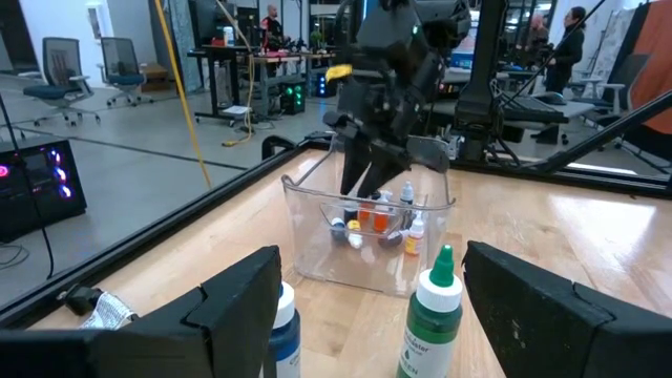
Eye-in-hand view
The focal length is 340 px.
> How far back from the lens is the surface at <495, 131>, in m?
0.696 m.
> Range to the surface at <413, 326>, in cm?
22.1 cm.
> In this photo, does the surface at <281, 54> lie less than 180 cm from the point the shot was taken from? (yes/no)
No.
